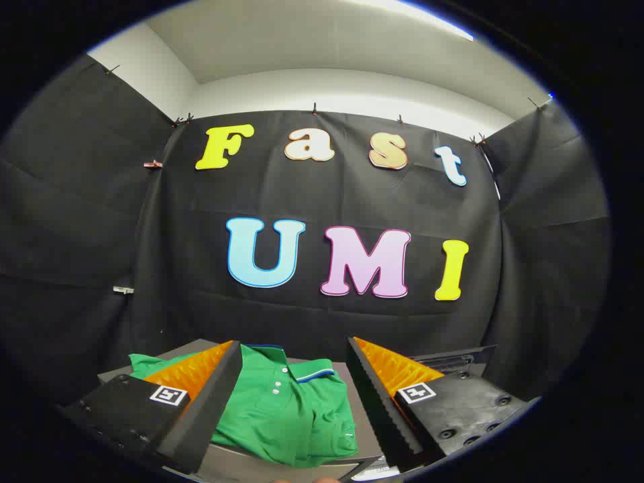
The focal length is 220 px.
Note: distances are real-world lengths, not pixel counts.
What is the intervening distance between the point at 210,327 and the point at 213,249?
0.449 meters

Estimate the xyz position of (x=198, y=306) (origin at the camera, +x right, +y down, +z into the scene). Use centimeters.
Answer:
(-60.4, 36.8, 92.3)

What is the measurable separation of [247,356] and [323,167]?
99.4 centimetres

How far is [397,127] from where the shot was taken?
1.119 m

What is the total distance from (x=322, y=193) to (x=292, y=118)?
0.640m

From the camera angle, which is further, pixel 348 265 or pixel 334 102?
pixel 334 102

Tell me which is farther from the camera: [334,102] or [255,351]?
[334,102]

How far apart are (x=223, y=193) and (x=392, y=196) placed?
33.96 inches

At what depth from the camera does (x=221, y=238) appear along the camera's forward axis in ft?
3.259

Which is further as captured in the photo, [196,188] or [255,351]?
[196,188]

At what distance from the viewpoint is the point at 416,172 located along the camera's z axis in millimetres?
1051

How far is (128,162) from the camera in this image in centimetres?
84.0

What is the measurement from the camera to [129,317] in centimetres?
79.8

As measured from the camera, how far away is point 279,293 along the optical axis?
3.060 ft

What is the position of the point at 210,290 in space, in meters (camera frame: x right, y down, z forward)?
(-0.531, 0.268, 0.939)

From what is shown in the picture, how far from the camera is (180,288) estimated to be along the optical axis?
0.943 metres

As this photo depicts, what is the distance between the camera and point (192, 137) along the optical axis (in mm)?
1157
